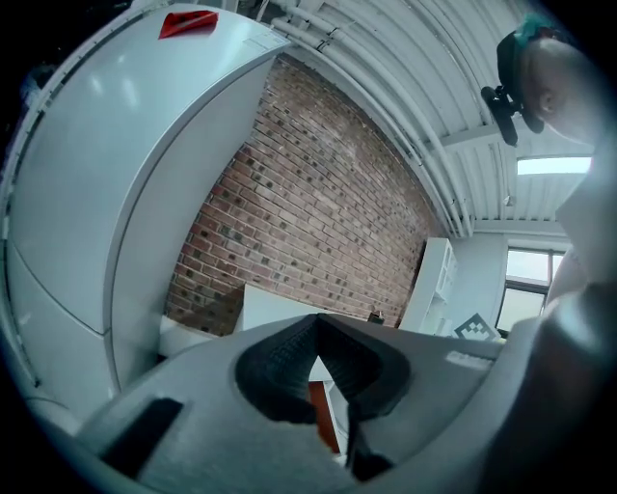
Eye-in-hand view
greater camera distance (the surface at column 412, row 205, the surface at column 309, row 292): The surface at column 412, row 205.
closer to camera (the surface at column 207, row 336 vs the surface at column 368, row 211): The surface at column 207, row 336.
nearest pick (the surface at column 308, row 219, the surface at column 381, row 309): The surface at column 308, row 219.
